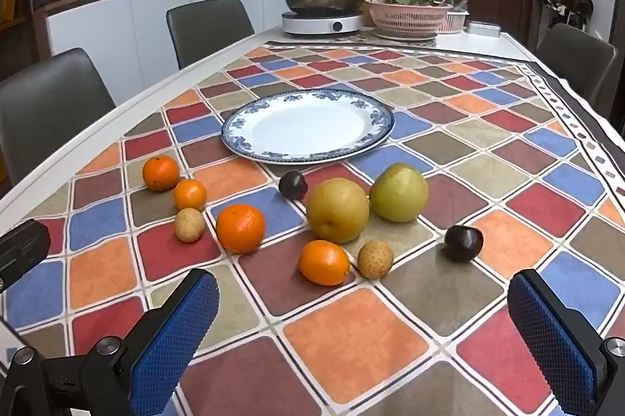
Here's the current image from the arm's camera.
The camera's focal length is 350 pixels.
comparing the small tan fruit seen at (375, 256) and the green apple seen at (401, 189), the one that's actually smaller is the small tan fruit.
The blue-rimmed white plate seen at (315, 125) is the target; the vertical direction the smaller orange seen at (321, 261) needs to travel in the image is up.
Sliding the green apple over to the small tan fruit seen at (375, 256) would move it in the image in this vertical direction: down.
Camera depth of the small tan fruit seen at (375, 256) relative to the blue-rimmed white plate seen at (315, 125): closer.
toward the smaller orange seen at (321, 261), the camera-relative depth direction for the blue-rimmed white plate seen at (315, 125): closer
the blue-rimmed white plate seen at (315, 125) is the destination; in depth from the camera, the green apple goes farther
